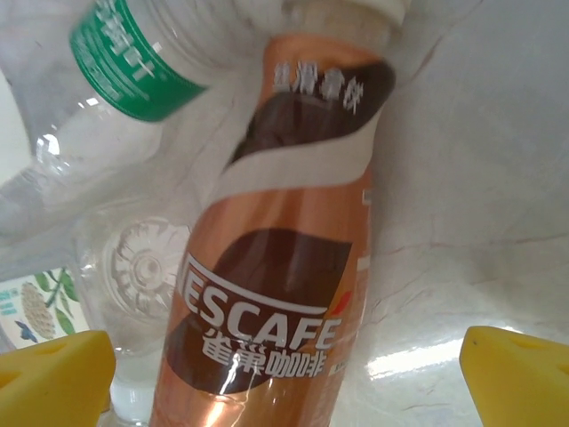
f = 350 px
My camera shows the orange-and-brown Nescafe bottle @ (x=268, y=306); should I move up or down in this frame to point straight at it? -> up
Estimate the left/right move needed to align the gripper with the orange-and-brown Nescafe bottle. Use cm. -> left: 0.4
